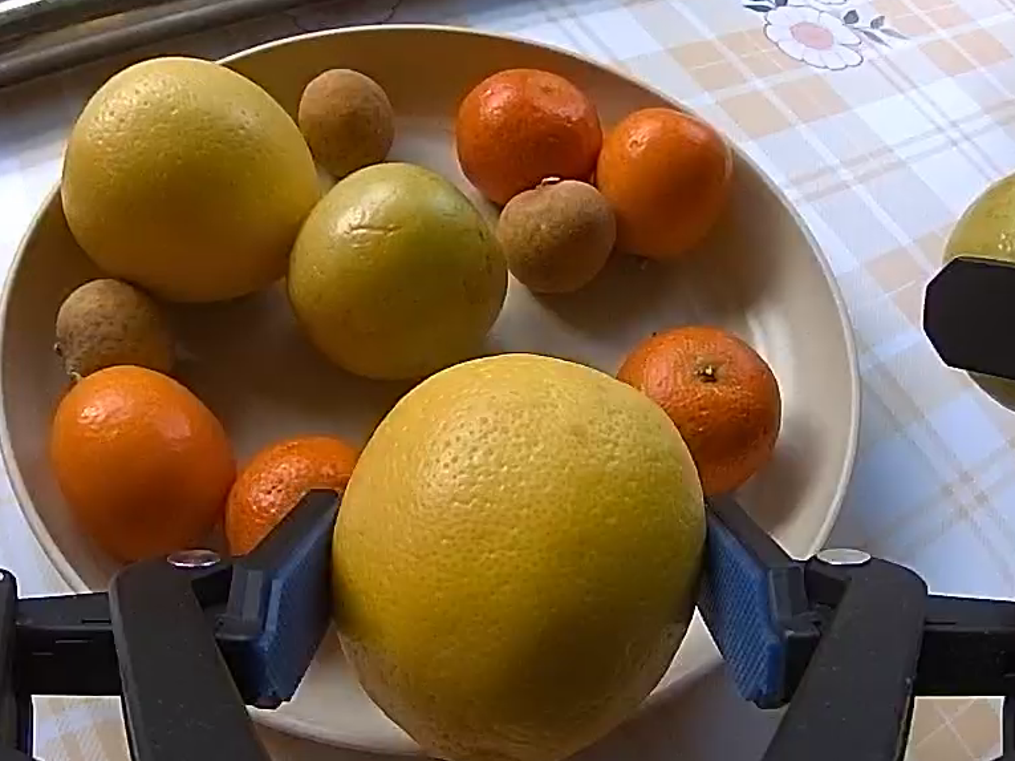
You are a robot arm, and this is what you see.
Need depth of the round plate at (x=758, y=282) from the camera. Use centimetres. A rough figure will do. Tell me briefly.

Depth: 25 cm.

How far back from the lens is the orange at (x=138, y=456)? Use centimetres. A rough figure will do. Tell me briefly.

Estimated at 18 cm.

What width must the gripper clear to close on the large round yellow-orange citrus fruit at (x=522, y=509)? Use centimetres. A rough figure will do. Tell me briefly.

5 cm

